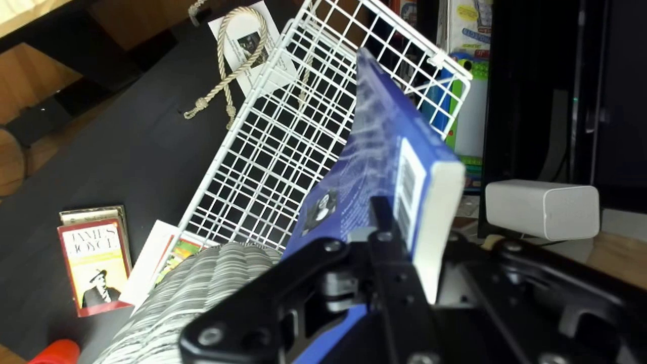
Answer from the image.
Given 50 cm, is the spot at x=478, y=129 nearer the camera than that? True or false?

False

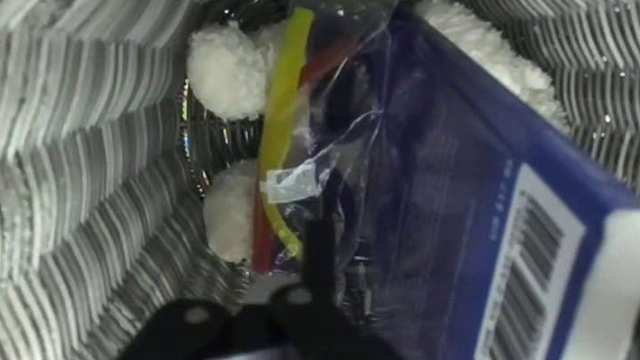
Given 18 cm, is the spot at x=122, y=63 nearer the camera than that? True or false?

False

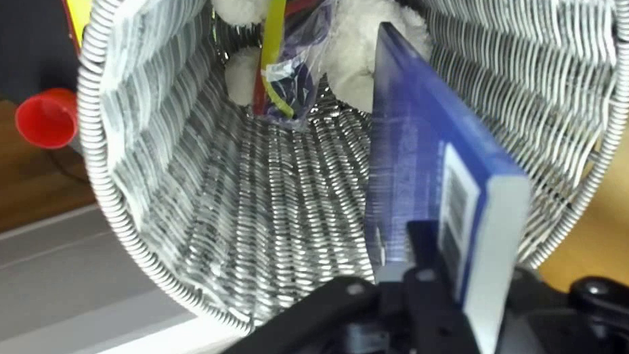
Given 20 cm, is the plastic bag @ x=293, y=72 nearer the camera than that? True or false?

False

